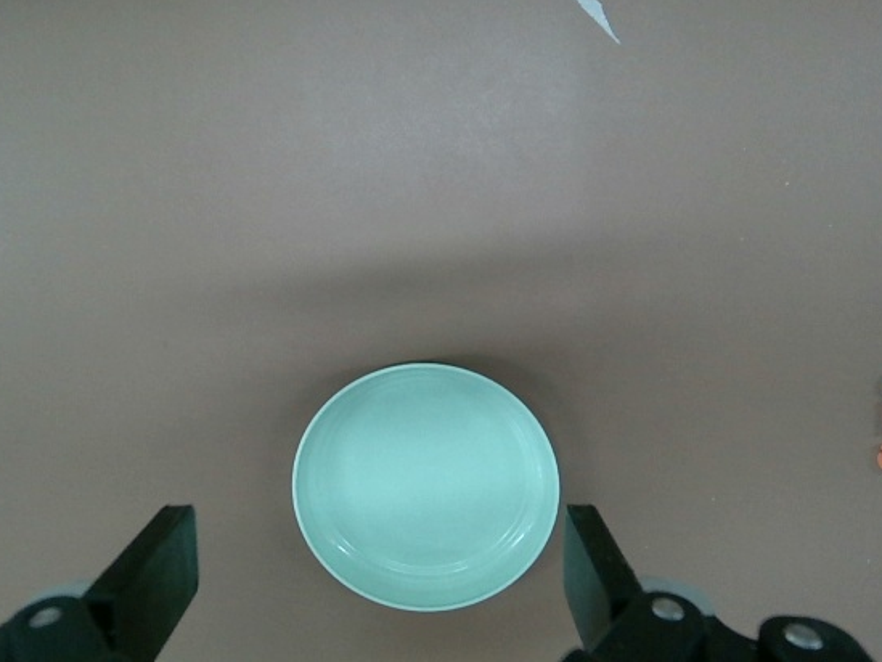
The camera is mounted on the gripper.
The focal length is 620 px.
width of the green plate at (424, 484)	19 centimetres.
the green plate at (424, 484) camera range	47 centimetres.
